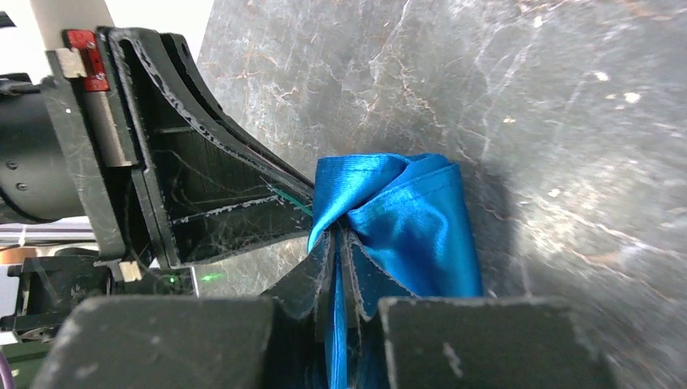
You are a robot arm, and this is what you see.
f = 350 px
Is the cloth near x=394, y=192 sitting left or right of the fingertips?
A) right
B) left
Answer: A
